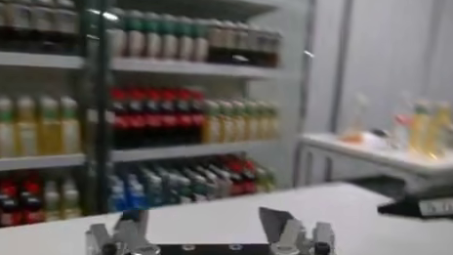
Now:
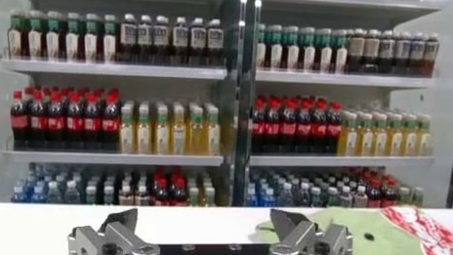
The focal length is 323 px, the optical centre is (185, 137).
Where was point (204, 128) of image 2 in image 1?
[60, 124]
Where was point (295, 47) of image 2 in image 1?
[154, 35]
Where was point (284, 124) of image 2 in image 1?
[150, 116]
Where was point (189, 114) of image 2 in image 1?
[40, 109]
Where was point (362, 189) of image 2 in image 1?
[226, 174]
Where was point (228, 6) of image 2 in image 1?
out of view
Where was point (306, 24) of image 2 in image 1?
[164, 12]
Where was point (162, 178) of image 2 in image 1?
[12, 185]
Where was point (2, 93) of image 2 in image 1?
out of view
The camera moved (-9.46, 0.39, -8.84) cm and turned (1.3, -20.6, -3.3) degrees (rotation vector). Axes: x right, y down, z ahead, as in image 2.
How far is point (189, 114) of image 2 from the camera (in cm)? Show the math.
In image 1: (40, 109)
Lens distortion: small
Corrected for the turn = (40, 109) rotated by (-1.3, 20.6, 3.3) degrees = (166, 114)
Disparity in x = 166 - 189 = -23 px
Pixels from centre = 166 - 185 = -19 px
Depth = (focal length × move right - pixels from centre × move ahead) / disparity = (323 × (-9.46) - (-19) × (-8.84)) / (-23) = (-3055.58 - 167.96) / (-23) = -3223.54 / (-23) = 140.2 cm
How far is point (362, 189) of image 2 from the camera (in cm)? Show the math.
In image 1: (226, 174)
Lens distortion: small
Corrected for the turn = (226, 174) rotated by (-1.3, 20.6, 3.3) degrees = (353, 193)
Disparity in x = 353 - 362 = -9 px, too small to triangulate
Depth ≈ 145.2 cm
